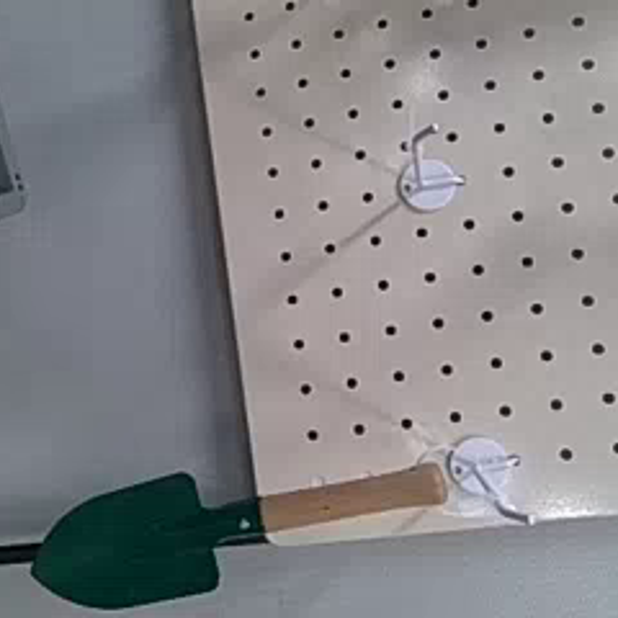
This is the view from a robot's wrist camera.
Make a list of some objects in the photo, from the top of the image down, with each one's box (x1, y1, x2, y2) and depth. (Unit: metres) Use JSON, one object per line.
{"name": "white hook", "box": [399, 124, 466, 211], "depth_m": 0.350}
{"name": "white hook", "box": [448, 438, 536, 525], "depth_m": 0.328}

